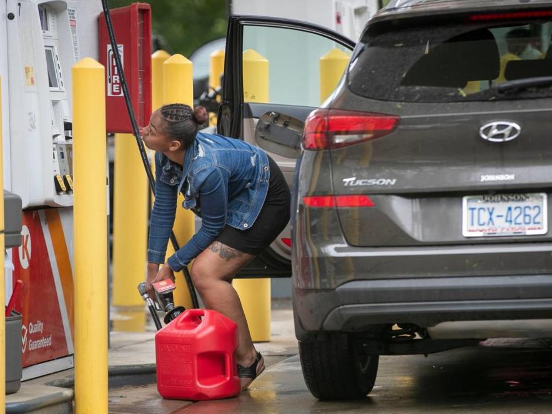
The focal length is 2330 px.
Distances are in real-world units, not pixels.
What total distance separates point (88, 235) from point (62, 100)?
2.28 metres

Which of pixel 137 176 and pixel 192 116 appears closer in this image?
pixel 192 116

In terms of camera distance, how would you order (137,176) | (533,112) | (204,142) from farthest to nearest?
(137,176), (204,142), (533,112)

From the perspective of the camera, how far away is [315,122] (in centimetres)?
907

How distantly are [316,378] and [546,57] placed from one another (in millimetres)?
2041

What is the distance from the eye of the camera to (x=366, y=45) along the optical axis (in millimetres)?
9359

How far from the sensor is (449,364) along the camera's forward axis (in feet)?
41.2

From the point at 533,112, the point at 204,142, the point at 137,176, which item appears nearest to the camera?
the point at 533,112

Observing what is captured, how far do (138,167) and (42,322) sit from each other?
8.16 m

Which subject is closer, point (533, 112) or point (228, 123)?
point (533, 112)

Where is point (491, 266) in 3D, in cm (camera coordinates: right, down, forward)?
(78, 22, 851)

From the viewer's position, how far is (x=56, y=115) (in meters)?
11.5

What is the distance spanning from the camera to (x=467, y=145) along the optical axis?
28.2 feet

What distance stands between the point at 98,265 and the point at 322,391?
1495 millimetres

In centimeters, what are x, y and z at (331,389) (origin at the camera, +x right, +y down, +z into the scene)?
(25, 81, 1039)

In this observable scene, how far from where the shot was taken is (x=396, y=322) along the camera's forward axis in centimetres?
877

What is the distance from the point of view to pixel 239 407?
10547mm

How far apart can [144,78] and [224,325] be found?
8.43ft

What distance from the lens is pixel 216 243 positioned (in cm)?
1109

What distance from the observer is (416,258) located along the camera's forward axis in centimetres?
859

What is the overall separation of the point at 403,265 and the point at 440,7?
3.59 ft

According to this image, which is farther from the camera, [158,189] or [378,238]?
[158,189]

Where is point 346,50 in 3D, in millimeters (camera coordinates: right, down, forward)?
(590, -1299, 19406)
